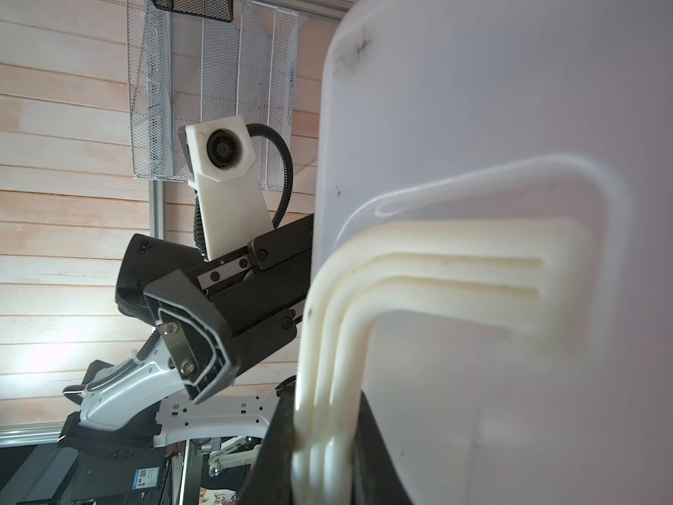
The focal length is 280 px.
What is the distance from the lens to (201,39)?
51.2cm

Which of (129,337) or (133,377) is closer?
(133,377)

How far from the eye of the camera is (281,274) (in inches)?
7.55

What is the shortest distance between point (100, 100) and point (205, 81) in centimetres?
24.9

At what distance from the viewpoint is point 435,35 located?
0.179 feet

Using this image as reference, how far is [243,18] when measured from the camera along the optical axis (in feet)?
1.814

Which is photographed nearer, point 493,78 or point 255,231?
point 493,78

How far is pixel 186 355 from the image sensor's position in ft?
0.465

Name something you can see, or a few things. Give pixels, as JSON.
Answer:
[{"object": "white handle", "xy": [453, 270]}]

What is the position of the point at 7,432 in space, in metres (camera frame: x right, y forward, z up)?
(-0.831, 0.649, -0.428)

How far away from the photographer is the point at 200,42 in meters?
0.560

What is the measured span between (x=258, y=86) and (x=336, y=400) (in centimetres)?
69.5

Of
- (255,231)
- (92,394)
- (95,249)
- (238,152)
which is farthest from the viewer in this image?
(95,249)

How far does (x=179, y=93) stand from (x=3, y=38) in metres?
0.346

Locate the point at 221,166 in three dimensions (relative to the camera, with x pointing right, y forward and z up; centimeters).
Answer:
(-7.1, 16.7, 4.9)

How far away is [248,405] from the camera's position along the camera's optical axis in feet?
1.490

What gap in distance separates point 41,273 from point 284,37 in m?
0.745

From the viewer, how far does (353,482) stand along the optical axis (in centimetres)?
6.2
